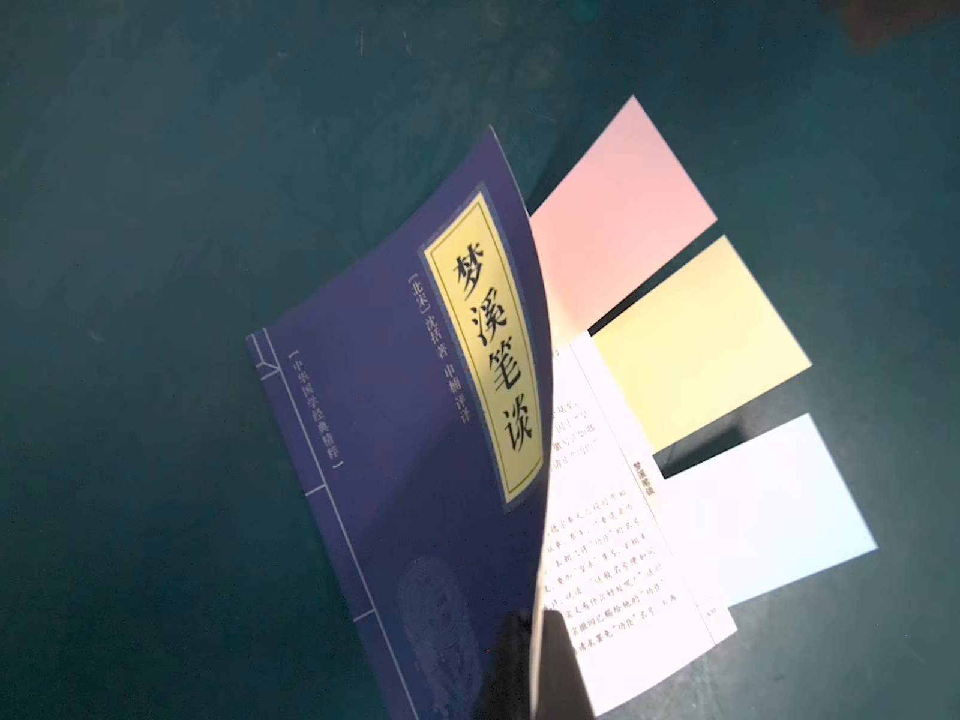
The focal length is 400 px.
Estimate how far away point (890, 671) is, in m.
0.156
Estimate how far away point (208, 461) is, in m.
0.166
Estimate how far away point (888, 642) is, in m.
0.157
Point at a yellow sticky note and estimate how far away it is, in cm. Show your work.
Pixel: (700, 346)
Opposite edges: (619, 386), (768, 300)
Span in the image = √((768 - 619)² + (386 - 300)²) = 172 px
Physical span ≈ 7.4 cm
Distance from the camera = focal length · physical span / span in the image = 400 · 7.4 / 172 = 17.2 cm
